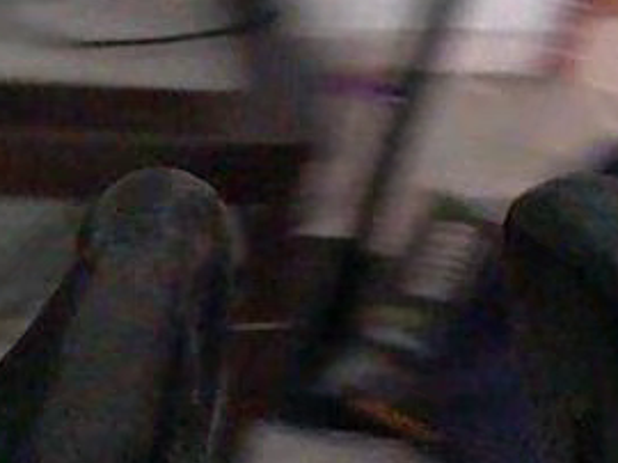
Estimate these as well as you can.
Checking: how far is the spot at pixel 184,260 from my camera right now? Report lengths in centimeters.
8.2 cm
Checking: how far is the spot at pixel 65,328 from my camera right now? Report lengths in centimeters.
7.2 cm
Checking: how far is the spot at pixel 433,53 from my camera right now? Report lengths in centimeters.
88.9 cm
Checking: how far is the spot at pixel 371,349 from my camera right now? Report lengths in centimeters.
99.5 cm
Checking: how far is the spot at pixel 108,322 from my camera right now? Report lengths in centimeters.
7.2 cm
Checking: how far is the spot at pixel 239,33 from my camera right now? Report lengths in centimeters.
81.2 cm
